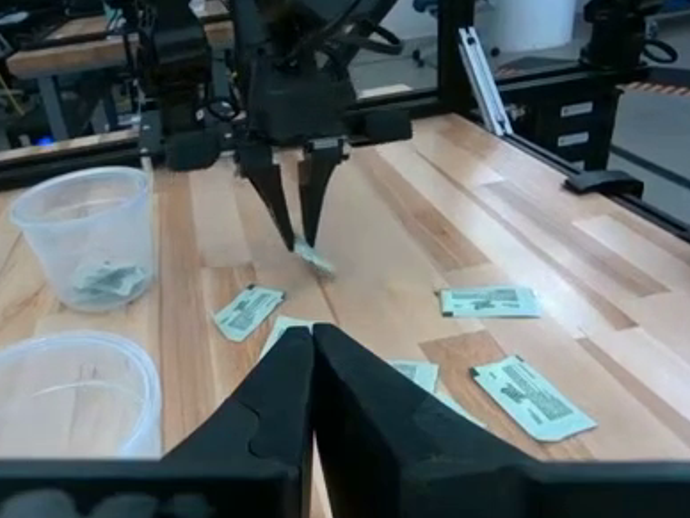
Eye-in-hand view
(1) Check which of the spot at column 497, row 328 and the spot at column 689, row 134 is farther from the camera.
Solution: That would be the spot at column 689, row 134.
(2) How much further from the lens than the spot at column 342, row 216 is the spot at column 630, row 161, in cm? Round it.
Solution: My estimate is 225 cm.
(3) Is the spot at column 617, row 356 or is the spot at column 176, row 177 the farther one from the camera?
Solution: the spot at column 176, row 177
